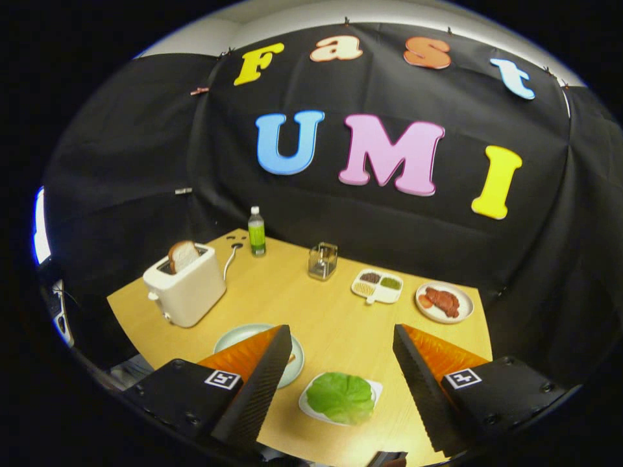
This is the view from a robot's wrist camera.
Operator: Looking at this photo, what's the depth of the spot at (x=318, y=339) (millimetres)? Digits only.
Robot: 445
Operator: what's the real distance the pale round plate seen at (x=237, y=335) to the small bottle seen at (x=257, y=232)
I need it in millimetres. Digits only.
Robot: 457
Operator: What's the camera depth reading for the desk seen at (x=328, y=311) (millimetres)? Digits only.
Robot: 541
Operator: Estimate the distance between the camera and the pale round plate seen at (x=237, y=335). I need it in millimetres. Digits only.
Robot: 424
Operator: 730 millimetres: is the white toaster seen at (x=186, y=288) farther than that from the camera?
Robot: no
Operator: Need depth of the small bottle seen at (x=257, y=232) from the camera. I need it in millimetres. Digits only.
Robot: 790
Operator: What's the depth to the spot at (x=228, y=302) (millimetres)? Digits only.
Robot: 554
